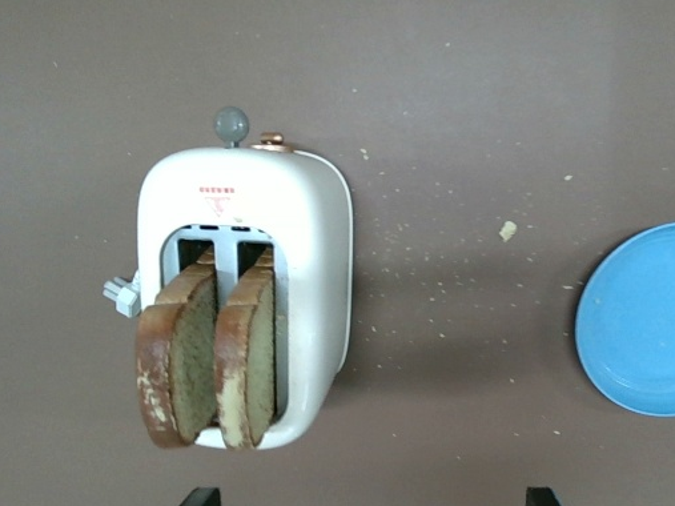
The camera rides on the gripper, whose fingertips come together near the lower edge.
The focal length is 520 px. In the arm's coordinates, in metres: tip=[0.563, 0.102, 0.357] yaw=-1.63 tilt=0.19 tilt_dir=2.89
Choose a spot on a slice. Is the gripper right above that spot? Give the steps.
Slice: at (177, 398)
Spot straight below the gripper: (409, 267)
Error right in the picture ≈ -0.133 m
Error up in the picture ≈ -0.030 m
Picture right, in the arm's axes = (cos(yaw), sin(yaw)) = (cos(-1.63), sin(-1.63)) = (-0.059, -0.998)
Picture up, in the arm's axes = (-sin(yaw), cos(yaw)) = (0.998, -0.059)
Move = error right * picture right + error up * picture up = -0.133 * (-0.059, -0.998) + (-0.030) * (0.998, -0.059) = (-0.022, 0.135) m
Target = tip + move = (0.563, 0.102) + (-0.022, 0.135) = (0.541, 0.237) m
Distance to move = sqrt((-0.022)^2 + 0.135^2) = 0.137 m
Lined up (within 0.02 m)? 0.137 >= 0.02, so no
